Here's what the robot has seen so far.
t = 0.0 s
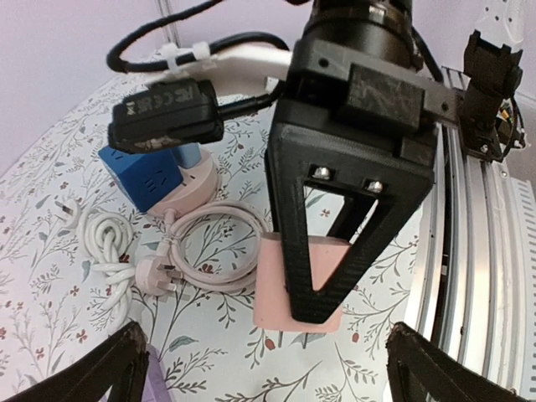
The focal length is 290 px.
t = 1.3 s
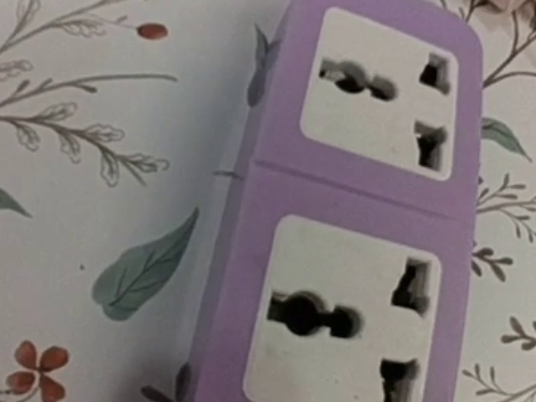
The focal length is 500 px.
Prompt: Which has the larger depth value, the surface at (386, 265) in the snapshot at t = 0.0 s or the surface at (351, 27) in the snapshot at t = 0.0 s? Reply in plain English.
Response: Probably the surface at (386, 265) in the snapshot at t = 0.0 s.

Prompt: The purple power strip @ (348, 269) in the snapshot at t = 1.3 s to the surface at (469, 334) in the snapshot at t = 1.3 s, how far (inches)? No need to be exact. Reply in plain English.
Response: They're about 2 inches apart.

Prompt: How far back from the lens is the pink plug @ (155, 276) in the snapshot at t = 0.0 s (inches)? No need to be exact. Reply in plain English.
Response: Its depth is about 9 inches.

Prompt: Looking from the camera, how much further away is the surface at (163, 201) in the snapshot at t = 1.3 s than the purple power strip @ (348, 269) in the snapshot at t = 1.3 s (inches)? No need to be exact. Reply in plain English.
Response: The gap is 1 inch.

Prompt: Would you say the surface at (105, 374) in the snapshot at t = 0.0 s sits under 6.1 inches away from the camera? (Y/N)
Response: Y

